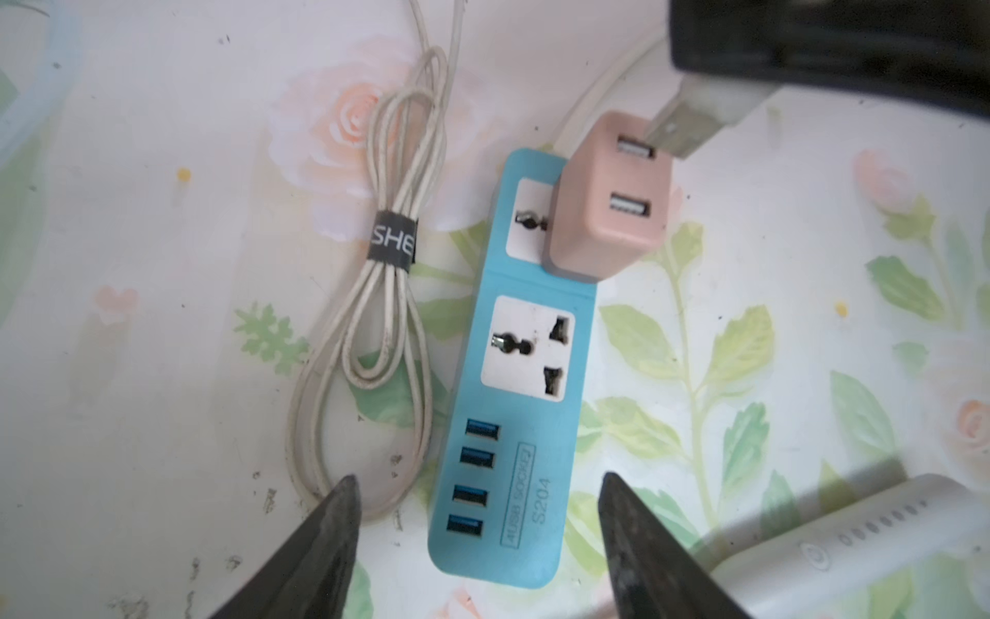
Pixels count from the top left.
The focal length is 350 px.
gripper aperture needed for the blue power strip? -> 4.9 centimetres
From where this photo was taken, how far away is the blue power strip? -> 12.8 centimetres
